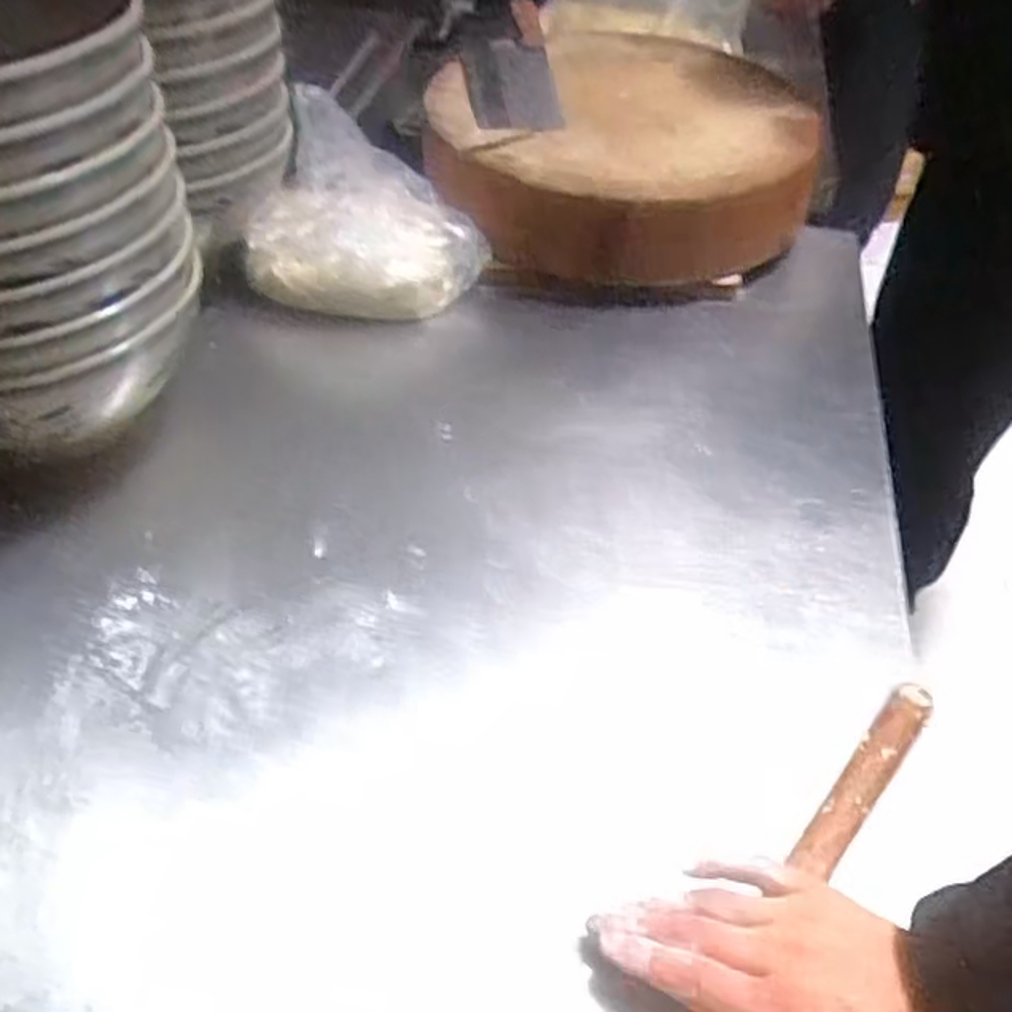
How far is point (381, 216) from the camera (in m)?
0.83
